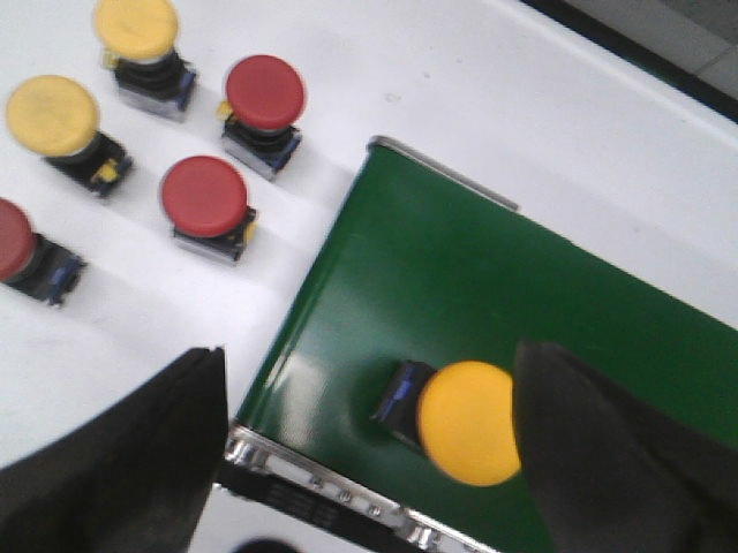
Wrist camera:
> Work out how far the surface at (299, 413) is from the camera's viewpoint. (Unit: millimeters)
approx. 244 millimeters
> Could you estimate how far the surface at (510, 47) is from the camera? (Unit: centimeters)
approx. 39.1 centimeters
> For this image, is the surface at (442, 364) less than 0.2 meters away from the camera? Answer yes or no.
no
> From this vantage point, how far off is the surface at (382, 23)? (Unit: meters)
approx. 0.376 meters
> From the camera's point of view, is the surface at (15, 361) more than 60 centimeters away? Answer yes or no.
no
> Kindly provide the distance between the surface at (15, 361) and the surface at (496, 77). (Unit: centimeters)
approx. 33.1 centimeters
